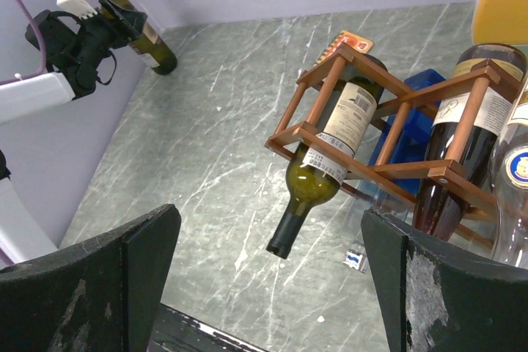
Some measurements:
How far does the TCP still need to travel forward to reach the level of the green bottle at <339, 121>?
22.6 cm.

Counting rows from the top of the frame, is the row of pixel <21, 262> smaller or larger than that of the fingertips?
Larger.

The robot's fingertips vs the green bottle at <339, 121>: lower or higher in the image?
Lower.

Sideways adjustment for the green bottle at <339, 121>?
Right: 7.7 cm.

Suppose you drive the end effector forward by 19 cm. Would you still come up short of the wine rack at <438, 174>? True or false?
False.

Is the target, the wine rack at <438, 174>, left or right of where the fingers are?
Right.

